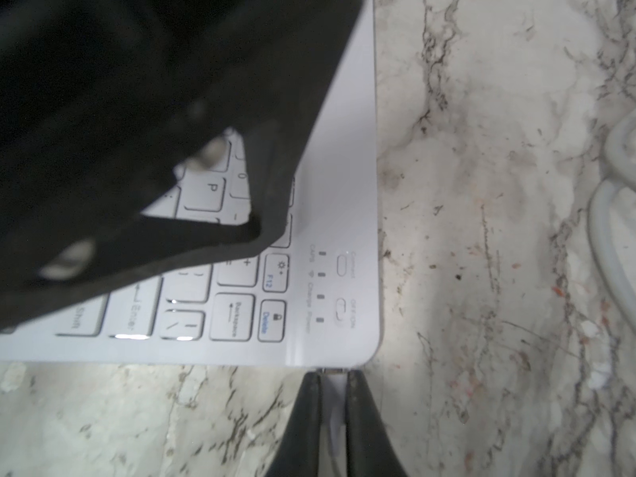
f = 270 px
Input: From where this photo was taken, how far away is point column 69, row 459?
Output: 8.8cm
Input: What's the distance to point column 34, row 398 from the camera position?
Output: 9.2cm
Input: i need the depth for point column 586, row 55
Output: 16.0cm
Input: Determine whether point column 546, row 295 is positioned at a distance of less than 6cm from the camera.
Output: No
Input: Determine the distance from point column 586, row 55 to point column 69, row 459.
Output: 31.0cm
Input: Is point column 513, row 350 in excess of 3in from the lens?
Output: Yes
